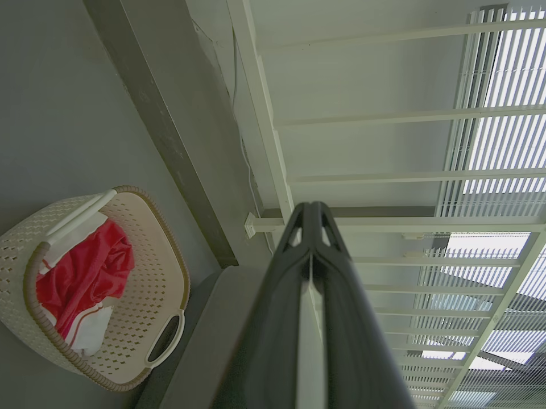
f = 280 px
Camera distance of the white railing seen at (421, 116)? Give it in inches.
25.3 inches
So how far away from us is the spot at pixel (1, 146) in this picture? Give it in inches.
16.1 inches
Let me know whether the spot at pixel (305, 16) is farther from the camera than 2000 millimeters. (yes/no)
no
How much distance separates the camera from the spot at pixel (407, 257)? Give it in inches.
40.4 inches
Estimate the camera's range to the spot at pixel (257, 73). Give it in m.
0.667 meters
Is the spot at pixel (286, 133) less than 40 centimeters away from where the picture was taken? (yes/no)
no
